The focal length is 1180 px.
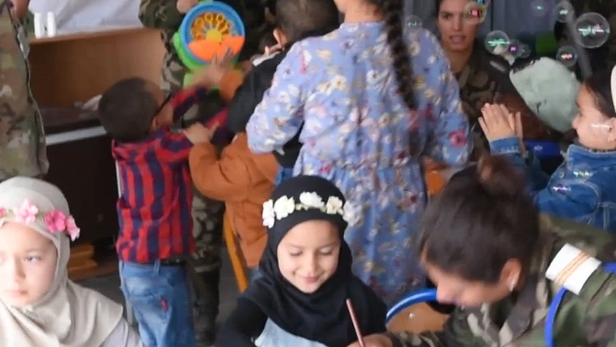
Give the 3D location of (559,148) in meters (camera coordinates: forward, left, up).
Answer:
(4.32, -0.92, 0.09)

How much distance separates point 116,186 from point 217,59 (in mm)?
1172

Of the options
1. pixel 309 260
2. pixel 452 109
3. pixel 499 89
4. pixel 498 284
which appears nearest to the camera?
pixel 498 284

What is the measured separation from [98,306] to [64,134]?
2.68 m

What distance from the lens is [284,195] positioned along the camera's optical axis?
2777mm

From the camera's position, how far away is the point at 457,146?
10.9 ft

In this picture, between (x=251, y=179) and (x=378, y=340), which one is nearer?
(x=378, y=340)

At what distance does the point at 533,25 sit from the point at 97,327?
295 inches

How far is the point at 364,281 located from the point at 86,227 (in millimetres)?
2389

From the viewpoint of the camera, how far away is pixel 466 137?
332cm

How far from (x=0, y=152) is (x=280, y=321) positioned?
85 centimetres

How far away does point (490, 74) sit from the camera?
4.89 meters

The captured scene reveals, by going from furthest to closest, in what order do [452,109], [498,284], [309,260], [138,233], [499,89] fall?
[499,89] > [138,233] > [452,109] > [309,260] > [498,284]

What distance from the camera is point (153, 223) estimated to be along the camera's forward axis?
3976 millimetres

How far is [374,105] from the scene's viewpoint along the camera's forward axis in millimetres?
3157

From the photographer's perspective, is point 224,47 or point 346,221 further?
point 224,47

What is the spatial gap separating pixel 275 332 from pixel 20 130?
865 mm

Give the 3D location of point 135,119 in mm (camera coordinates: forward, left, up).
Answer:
(4049, 594, 186)

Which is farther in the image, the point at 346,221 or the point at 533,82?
the point at 533,82

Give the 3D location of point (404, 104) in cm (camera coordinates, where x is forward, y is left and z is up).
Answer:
(319, -26, 19)

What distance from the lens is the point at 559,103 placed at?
4000 mm

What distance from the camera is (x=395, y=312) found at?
285 cm

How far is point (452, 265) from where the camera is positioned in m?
2.14
